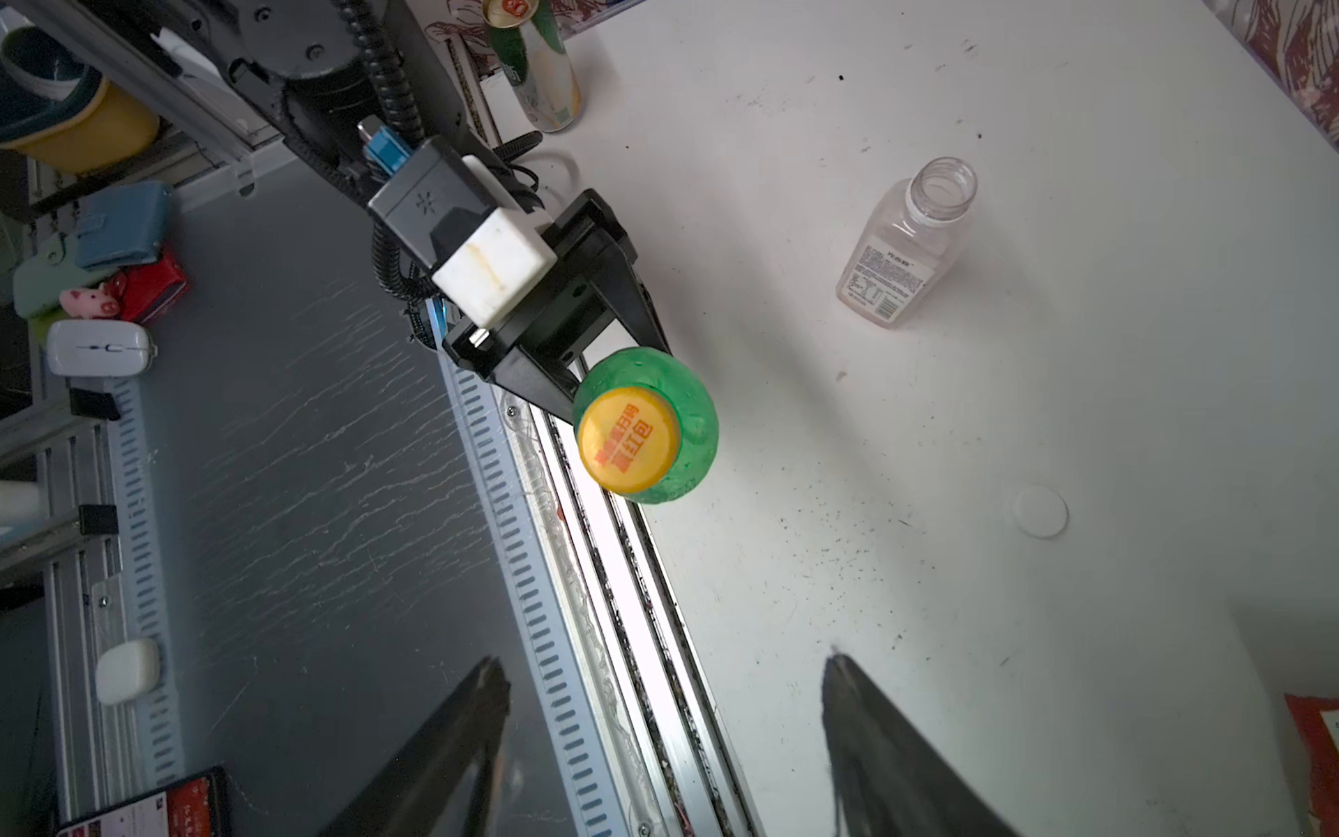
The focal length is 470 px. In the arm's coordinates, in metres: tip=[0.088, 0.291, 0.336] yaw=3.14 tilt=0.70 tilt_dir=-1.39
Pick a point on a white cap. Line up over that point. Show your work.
White cap: pixel (1040, 511)
Spot straight below the gripper: (725, 561)
Gap right in the image ~ 0.260 m
Gap up in the image ~ 0.040 m
Image right, in the arm's axes = (cos(yaw), sin(yaw)) = (cos(3.14), sin(3.14)) = (-1.000, 0.002)
Image up, in the arm's axes = (-sin(yaw), cos(yaw)) = (-0.002, -1.000)
Move = gap right * image right + gap up * image up = 0.260 * (-1.000, 0.002) + 0.040 * (-0.002, -1.000) = (-0.260, -0.039) m
Goal = tip + move = (0.088, 0.291) + (-0.260, -0.039) = (-0.172, 0.252) m
Distance to move = sqrt((-0.260)**2 + (-0.039)**2) = 0.263 m
Lined up already (within 0.02 m)? 0.263 >= 0.02, so no
